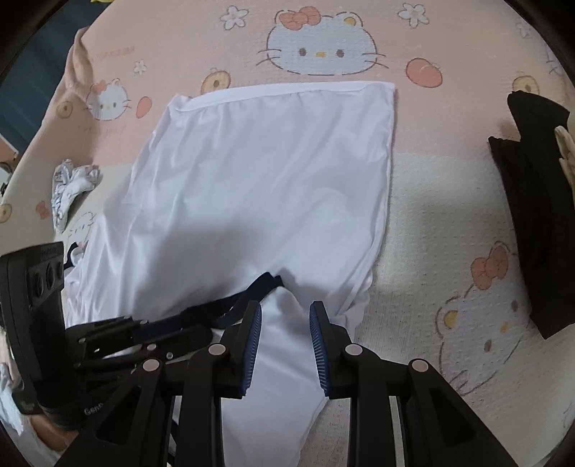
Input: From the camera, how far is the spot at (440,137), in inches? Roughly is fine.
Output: 7
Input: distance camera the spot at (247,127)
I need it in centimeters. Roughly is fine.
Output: 24
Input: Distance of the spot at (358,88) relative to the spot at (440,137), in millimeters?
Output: 118
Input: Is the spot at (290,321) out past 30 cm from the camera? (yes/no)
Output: no
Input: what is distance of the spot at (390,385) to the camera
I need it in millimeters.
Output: 63
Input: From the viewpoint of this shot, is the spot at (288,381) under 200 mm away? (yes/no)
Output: yes
